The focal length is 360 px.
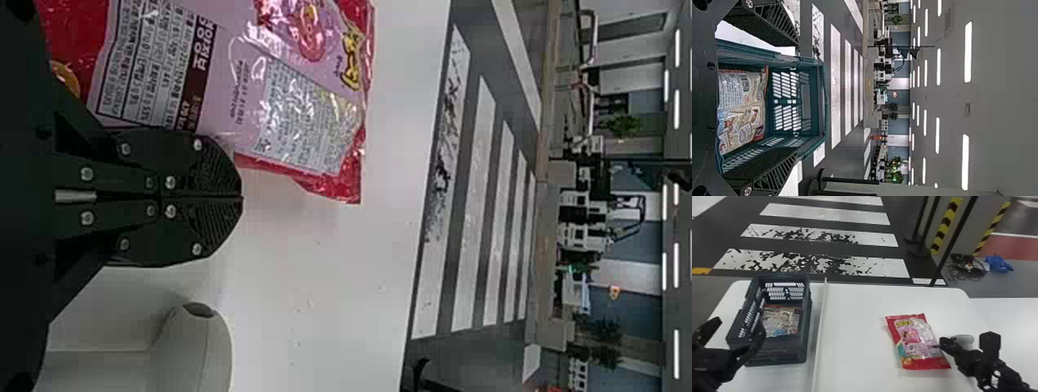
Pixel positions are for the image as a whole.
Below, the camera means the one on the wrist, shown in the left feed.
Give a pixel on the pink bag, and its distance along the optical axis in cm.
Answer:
(237, 99), 18.8 cm

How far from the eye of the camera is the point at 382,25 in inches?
15.81

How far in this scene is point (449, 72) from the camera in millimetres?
2591

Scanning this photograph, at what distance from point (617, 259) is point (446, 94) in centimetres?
1205.7

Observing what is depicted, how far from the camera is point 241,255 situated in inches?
9.94

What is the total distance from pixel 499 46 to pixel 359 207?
395.5 centimetres

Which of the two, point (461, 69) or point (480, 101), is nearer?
point (461, 69)

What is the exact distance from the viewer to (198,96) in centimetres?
17.5

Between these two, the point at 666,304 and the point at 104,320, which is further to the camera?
the point at 666,304

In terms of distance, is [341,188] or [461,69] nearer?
[341,188]

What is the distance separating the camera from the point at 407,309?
18.73 inches

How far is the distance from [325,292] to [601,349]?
46.193ft

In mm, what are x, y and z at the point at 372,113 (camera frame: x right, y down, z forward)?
(23, -89, 390)

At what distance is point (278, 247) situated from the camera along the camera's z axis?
282 millimetres

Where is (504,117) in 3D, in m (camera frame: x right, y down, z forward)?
(1.739, -0.862, 4.002)

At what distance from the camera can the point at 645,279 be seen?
10771 millimetres

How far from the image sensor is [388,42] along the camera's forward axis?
414mm

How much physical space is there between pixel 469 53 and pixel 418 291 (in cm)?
197.8
